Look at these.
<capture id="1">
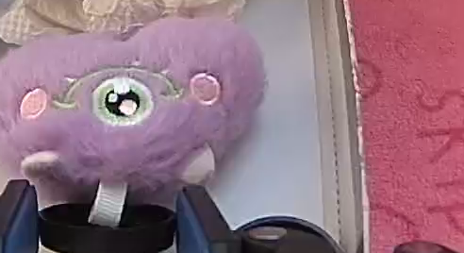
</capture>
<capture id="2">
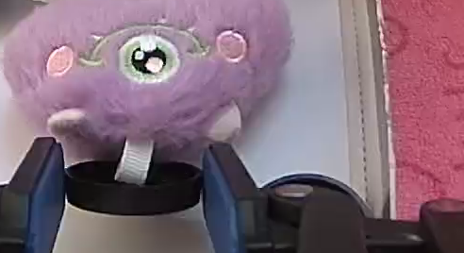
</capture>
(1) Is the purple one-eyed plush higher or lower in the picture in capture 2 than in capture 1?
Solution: Higher
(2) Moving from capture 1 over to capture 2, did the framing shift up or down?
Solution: Down
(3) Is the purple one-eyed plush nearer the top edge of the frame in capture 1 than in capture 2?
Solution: No
